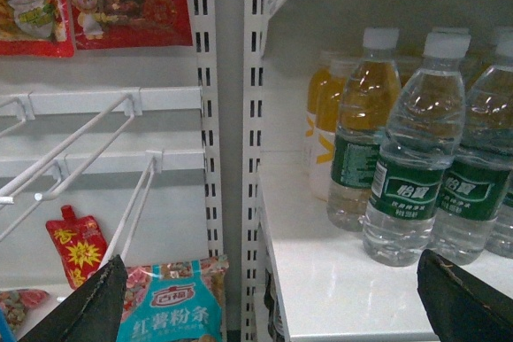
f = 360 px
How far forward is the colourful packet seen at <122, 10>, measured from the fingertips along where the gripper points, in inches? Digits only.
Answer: 15.5
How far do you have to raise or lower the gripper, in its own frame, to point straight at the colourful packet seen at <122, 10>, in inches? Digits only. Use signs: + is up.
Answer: 1.7
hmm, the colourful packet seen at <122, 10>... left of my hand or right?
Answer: left
